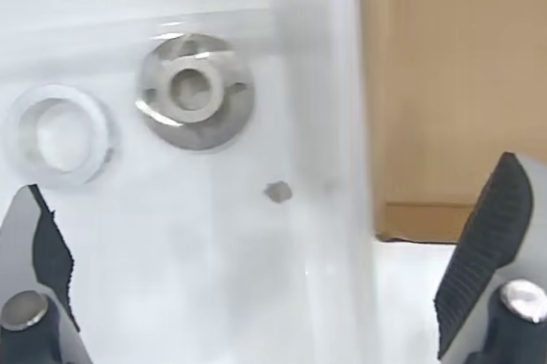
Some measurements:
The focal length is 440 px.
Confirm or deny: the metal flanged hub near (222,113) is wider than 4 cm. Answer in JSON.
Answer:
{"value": true}
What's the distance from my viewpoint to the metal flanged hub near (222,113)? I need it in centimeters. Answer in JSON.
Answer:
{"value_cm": 23}
